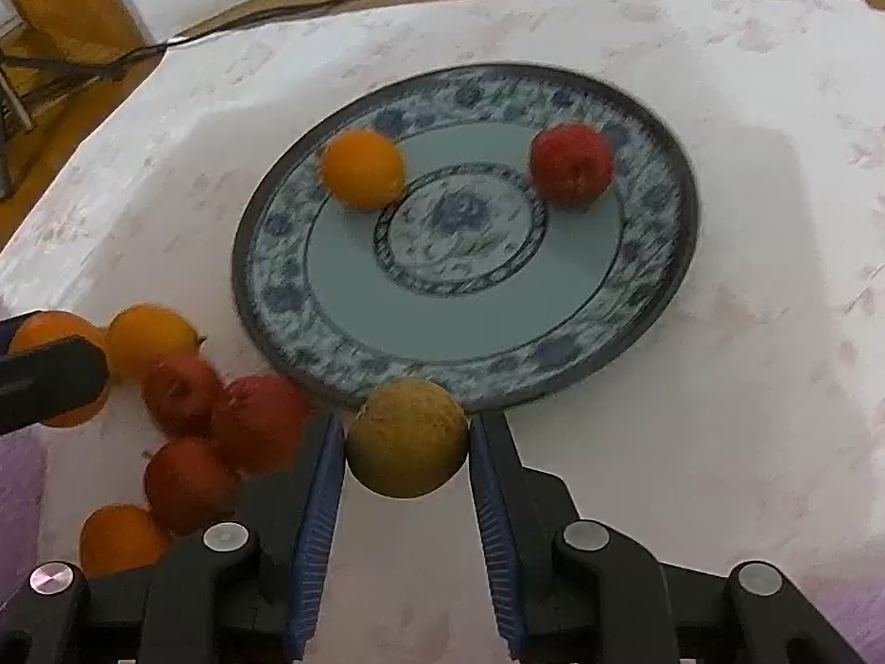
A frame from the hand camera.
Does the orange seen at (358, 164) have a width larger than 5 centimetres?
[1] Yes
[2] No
[2]
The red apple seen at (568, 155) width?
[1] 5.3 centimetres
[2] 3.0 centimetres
[2]
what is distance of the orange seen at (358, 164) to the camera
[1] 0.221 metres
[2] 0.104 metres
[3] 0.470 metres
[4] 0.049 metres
[1]
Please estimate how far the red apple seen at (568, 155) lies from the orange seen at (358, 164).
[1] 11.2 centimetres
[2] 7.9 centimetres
[2]
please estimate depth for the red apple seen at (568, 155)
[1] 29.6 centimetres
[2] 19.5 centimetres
[2]
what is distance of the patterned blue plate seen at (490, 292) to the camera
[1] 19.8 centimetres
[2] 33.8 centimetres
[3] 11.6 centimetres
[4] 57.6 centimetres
[1]
